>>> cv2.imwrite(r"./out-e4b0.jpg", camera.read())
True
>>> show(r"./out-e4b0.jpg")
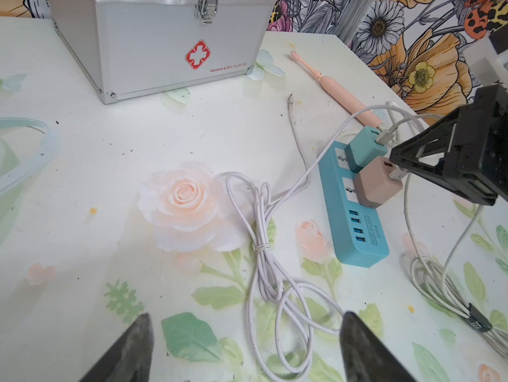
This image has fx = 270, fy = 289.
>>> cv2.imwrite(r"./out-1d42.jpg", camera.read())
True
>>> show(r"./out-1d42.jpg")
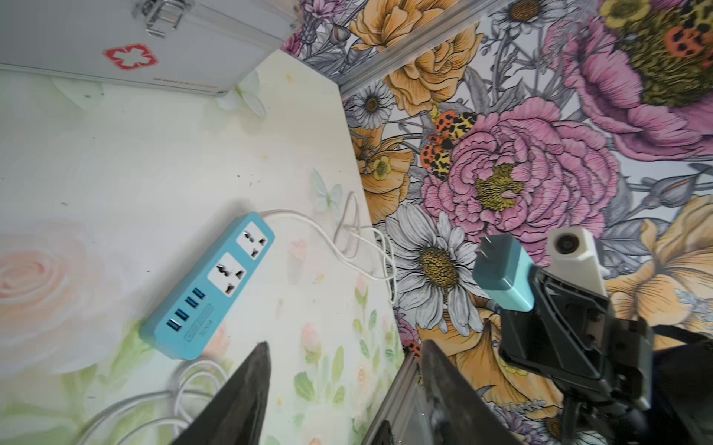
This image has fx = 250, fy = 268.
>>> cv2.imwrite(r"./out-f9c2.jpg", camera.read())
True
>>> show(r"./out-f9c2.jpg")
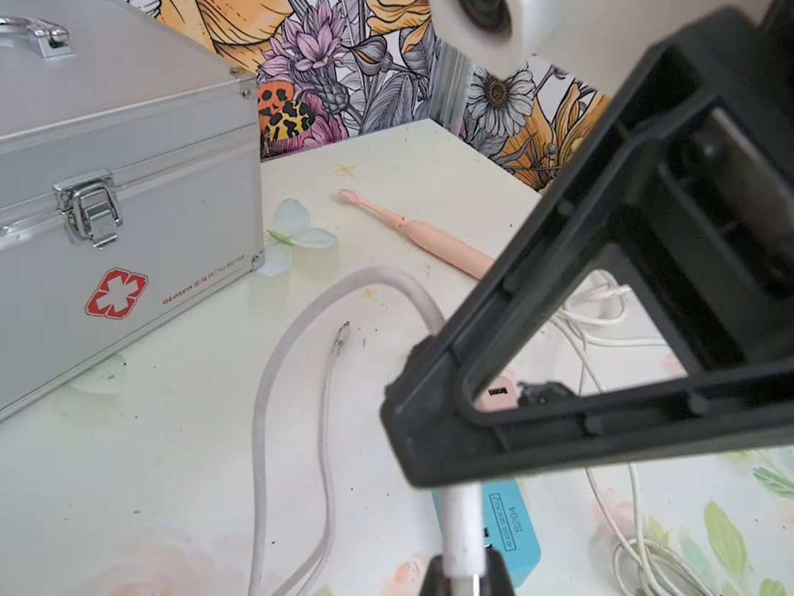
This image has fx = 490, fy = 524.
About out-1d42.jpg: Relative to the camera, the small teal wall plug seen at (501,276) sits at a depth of 0.179 meters.
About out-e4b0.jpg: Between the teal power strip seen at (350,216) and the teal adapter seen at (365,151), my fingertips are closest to the teal power strip.
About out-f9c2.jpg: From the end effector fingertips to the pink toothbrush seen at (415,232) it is 0.446 meters.
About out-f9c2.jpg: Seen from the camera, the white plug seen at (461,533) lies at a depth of 0.086 meters.
